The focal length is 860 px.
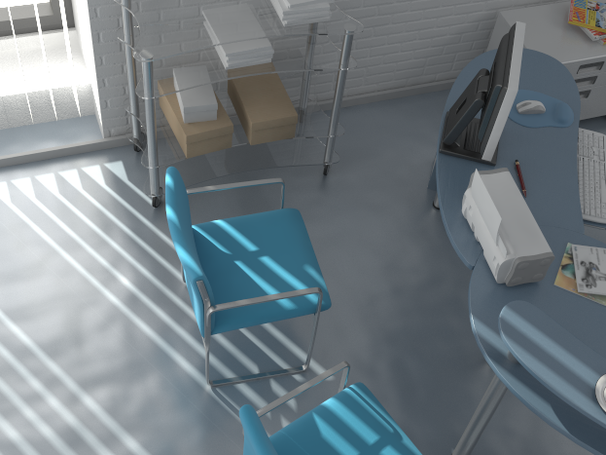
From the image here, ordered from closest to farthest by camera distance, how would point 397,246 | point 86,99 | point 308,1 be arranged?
point 308,1, point 397,246, point 86,99

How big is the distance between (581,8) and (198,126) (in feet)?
6.50

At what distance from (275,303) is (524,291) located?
876 millimetres

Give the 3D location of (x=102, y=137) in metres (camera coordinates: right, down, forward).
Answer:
(-0.92, -0.41, 4.06)

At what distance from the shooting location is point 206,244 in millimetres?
3228

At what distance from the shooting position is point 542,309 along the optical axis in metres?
2.73

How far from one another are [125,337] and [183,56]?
3.69 feet

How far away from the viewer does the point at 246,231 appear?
10.7 feet

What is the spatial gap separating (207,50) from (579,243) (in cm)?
163

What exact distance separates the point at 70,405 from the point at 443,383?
4.67 ft

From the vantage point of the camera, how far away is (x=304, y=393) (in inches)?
130

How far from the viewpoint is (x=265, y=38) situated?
3.43 metres

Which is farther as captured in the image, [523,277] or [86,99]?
[86,99]

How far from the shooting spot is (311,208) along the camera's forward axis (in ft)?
12.8

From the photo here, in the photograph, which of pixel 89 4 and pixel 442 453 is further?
pixel 89 4

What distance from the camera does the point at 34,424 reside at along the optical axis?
123 inches

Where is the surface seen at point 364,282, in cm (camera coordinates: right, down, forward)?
(26, 23, 367)

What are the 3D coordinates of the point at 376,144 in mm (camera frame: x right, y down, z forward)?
(361, -402, 4207)

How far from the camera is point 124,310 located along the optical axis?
11.4 ft

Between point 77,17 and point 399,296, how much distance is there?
1890 millimetres

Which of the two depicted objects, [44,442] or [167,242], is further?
[167,242]

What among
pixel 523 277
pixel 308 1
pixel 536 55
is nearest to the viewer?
pixel 523 277

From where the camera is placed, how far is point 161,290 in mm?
3549
